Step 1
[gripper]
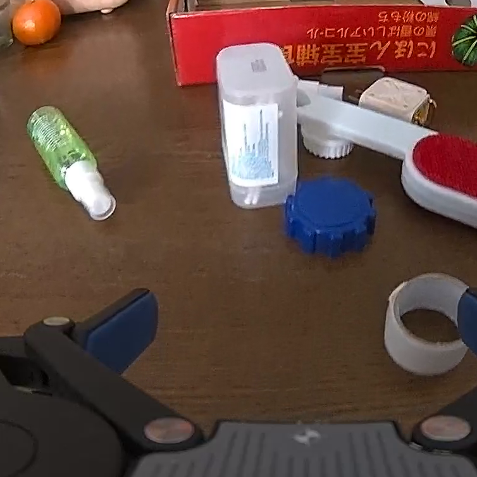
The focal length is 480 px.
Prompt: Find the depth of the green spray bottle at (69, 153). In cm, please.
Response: Around 29.3cm.

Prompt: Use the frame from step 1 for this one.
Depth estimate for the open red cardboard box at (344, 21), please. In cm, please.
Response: Around 39.9cm.

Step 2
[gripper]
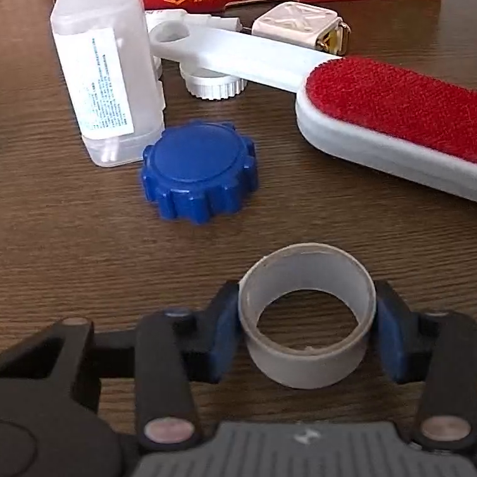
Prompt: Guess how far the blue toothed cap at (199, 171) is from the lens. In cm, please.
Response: Around 20.0cm.

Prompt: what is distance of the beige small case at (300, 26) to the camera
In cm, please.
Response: Around 26.7cm.

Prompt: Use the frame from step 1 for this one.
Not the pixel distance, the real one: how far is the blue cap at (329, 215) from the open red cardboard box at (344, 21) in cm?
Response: Around 20.5cm.

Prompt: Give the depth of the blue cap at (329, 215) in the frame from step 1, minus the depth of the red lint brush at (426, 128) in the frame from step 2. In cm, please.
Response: 6.6cm.

